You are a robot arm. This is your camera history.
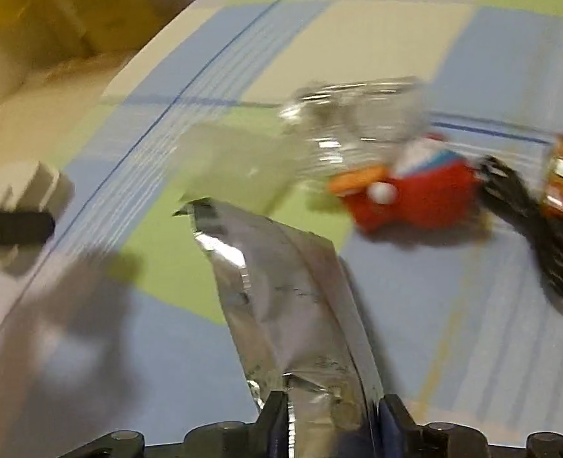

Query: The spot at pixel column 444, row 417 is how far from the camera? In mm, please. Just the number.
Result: 174
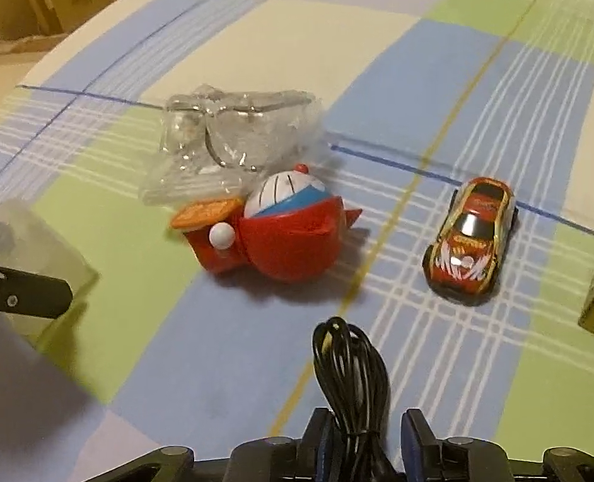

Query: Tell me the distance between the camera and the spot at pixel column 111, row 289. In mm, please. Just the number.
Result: 219
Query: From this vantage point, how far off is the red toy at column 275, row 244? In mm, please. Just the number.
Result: 177
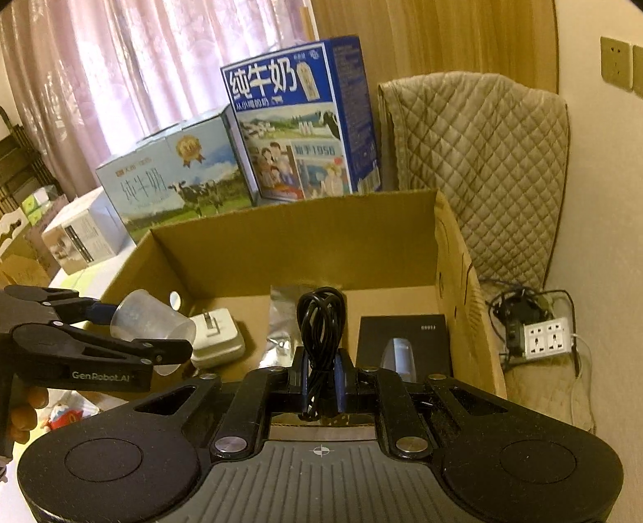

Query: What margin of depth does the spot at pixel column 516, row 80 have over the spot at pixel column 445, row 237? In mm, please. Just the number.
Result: 207
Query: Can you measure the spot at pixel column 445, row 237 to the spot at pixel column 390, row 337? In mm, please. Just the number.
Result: 97
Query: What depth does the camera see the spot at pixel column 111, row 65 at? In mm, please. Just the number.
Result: 1019
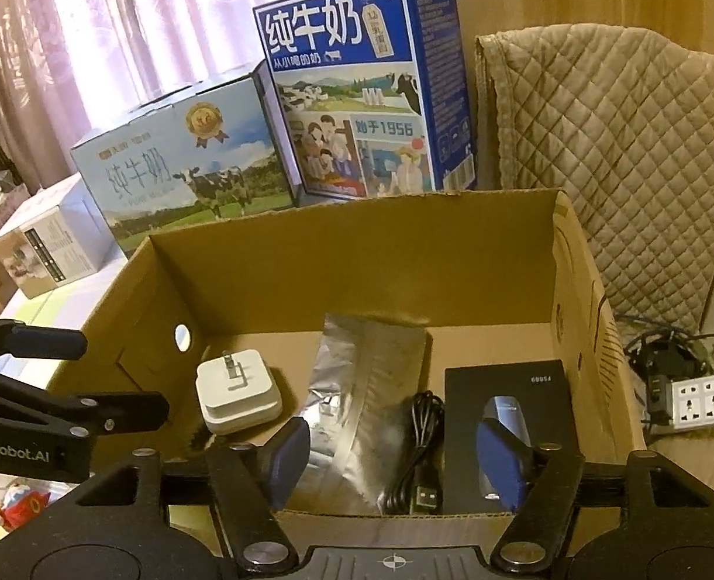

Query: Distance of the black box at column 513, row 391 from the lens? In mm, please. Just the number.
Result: 251
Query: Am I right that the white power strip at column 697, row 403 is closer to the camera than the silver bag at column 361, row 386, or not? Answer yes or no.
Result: no
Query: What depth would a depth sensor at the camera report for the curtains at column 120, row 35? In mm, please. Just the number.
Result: 1159
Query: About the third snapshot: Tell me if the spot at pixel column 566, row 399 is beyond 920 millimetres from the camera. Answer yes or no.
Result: no
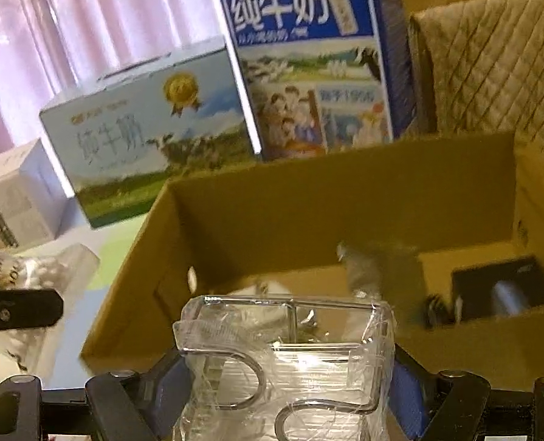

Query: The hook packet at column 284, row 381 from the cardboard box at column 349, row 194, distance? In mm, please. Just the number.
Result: 303
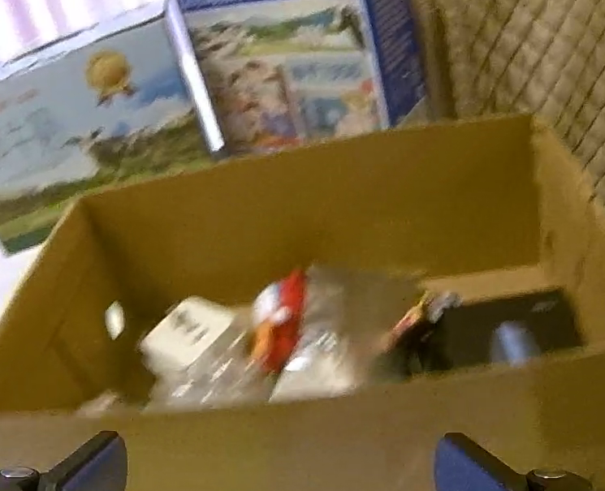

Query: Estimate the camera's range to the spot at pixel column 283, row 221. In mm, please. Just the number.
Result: 429
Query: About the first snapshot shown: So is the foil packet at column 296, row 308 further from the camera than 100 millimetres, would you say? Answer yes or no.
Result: yes
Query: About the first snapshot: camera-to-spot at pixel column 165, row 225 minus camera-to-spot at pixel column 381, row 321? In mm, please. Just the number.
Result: 88
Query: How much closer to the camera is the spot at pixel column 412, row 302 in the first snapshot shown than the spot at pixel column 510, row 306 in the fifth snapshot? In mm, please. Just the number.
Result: 91
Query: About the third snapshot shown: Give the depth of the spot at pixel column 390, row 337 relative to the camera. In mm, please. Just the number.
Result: 256
